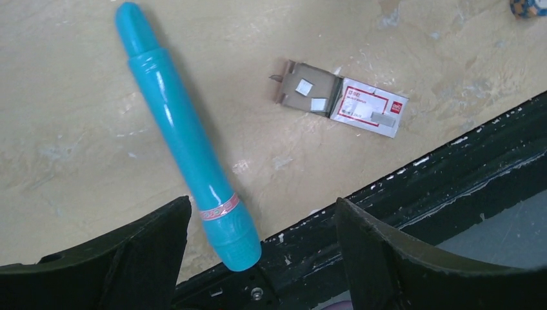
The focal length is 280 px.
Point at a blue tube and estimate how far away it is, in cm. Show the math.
Pixel: (230, 230)
Edges: (167, 144), (202, 128)
Apparent size = √((202 − 167)² + (144 − 128)²) = 38 px
True size ≈ 3.0 cm
Distance from the camera = focal length × true size / apparent size = 280 × 3.0 / 38 = 22.1 cm
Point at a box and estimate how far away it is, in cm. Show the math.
Pixel: (318, 92)
Edges: (282, 80), (400, 116)
Apparent size = √((400 − 282)² + (116 − 80)²) = 123 px
True size ≈ 11.6 cm
Distance from the camera = focal length × true size / apparent size = 280 × 11.6 / 123 = 26.4 cm
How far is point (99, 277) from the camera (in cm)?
7.0
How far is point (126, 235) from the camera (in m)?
0.090
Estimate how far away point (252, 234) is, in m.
0.251
